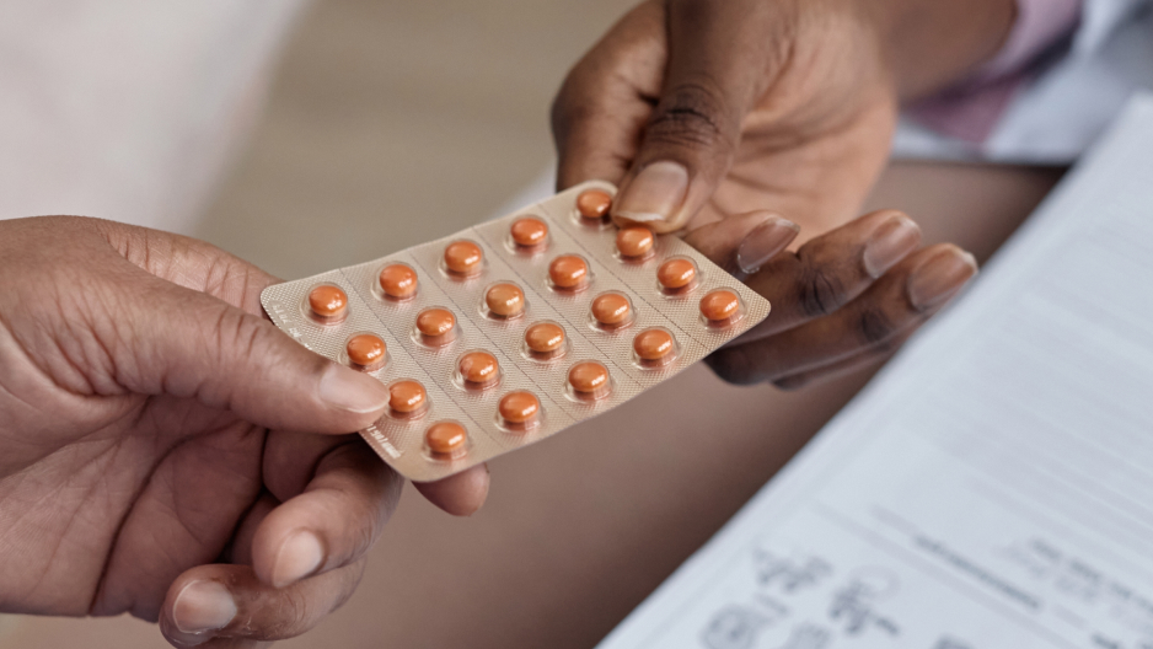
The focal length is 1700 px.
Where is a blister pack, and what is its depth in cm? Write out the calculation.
Pixel: (514, 330)
Edge pixels: (288, 334), (760, 296)
Size in the image = sqrt((760 - 288)**2 + (334 - 296)**2) = 474 px
Actual size ~ 10.0 cm
Distance = focal length * actual size / size in the image = 1700 * 10.0 / 474 = 35.9 cm
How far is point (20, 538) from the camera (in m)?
0.36
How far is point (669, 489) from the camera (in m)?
0.42
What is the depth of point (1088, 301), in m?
0.45
